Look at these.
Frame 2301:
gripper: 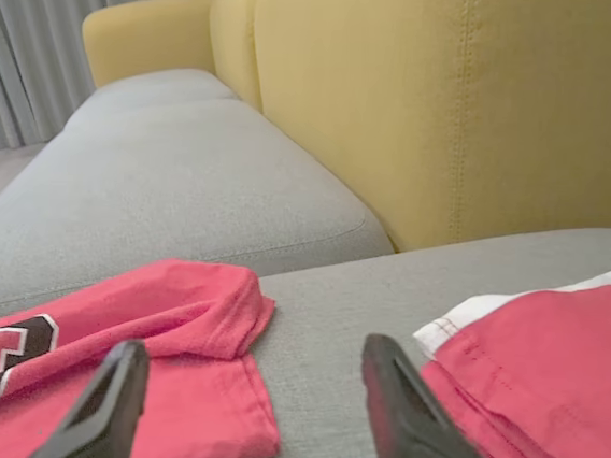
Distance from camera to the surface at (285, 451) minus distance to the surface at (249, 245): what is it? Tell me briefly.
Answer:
-346 millimetres.
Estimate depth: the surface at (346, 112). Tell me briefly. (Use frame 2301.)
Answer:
About 775 millimetres from the camera.
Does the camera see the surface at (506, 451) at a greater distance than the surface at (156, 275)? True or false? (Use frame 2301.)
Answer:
false
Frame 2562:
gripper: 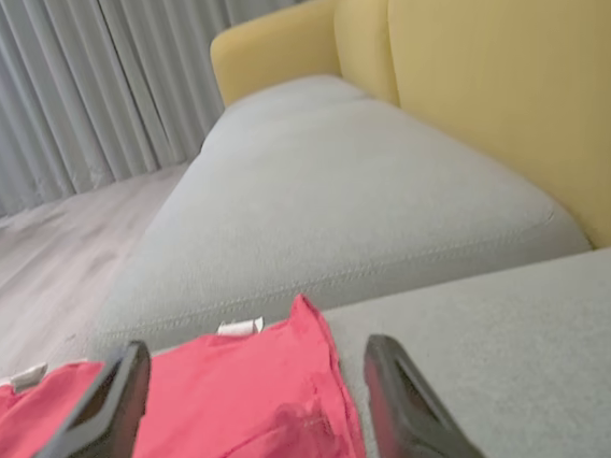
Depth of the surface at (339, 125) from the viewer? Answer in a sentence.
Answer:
The depth is 1165 millimetres.
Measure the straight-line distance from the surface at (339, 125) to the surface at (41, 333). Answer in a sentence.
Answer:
It's about 1034 millimetres.
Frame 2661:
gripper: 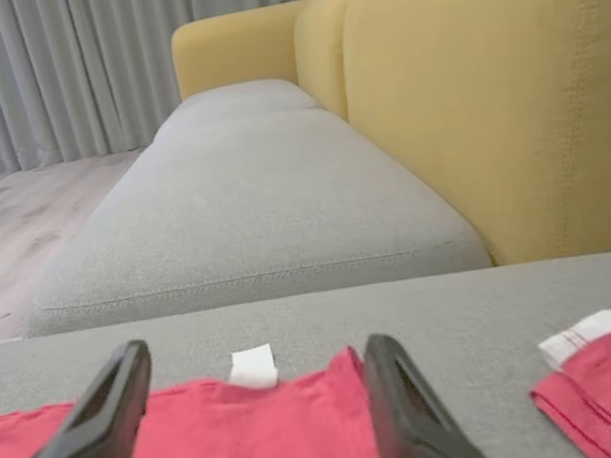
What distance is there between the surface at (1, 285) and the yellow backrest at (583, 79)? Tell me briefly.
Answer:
Looks like 1613 millimetres.
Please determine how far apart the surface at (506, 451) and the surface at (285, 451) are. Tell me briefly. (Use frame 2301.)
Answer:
Around 89 millimetres, point to point.
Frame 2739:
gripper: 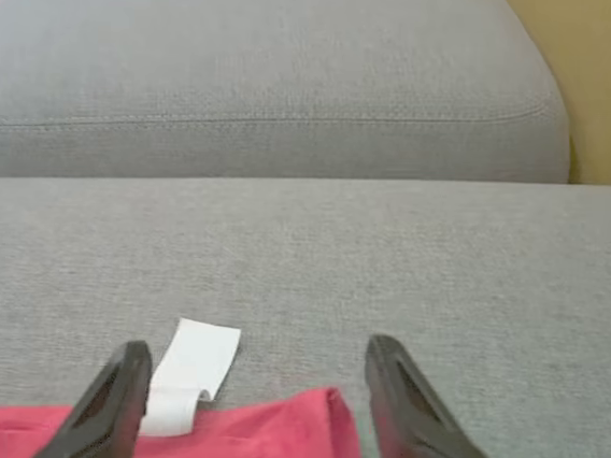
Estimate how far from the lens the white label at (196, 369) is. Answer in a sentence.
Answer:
That's 186 millimetres.
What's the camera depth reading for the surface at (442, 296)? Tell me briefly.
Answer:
227 millimetres.
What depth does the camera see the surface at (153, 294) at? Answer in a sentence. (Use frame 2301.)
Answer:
I'd estimate 328 millimetres.
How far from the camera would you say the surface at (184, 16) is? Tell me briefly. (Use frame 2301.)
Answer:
2577 millimetres, roughly.
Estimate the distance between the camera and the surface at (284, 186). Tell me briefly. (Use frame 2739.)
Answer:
About 309 millimetres.
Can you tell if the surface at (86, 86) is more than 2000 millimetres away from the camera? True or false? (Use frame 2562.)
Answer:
true
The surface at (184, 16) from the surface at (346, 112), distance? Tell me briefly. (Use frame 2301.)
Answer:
Just about 2073 millimetres.
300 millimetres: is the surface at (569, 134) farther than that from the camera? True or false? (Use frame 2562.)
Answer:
true
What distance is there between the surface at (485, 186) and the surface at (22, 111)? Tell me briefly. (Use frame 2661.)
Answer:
About 3516 millimetres.
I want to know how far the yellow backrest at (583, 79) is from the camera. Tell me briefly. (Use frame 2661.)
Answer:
Looks like 517 millimetres.
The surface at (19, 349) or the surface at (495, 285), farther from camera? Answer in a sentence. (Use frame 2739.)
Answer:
The surface at (495, 285) is farther.
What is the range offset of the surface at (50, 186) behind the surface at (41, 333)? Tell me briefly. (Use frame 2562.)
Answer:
Roughly 2157 millimetres.
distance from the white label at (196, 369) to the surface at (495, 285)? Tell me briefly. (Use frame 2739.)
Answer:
Best guess: 133 millimetres.
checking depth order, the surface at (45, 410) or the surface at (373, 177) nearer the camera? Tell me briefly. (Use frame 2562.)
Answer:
Looks like the surface at (45, 410).
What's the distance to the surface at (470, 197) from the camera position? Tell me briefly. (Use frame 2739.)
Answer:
Close to 304 millimetres.
